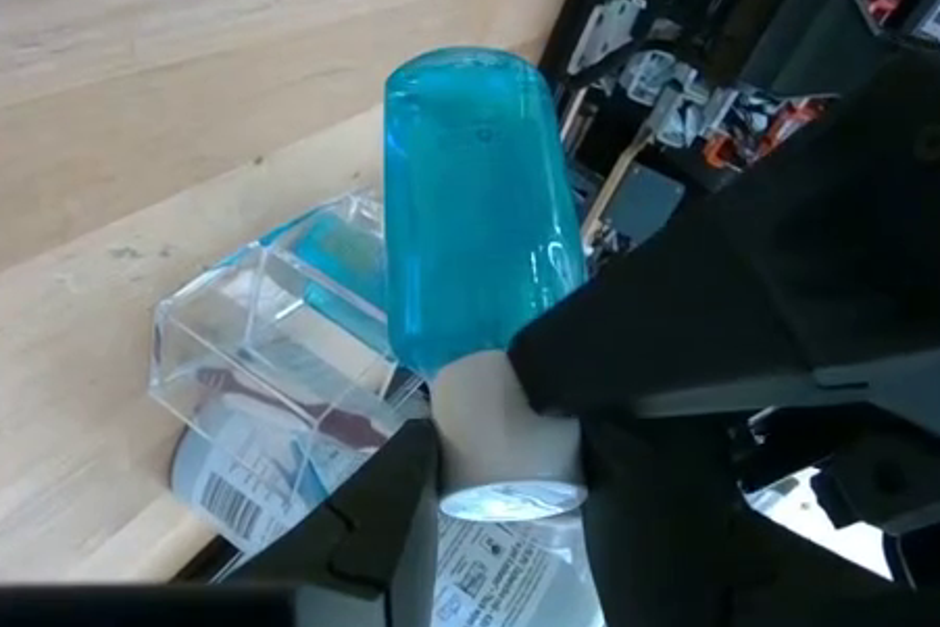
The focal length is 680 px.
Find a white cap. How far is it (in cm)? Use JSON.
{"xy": [513, 482], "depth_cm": 9.3}
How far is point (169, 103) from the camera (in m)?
0.201
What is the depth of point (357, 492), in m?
0.078
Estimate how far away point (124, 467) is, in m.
0.299
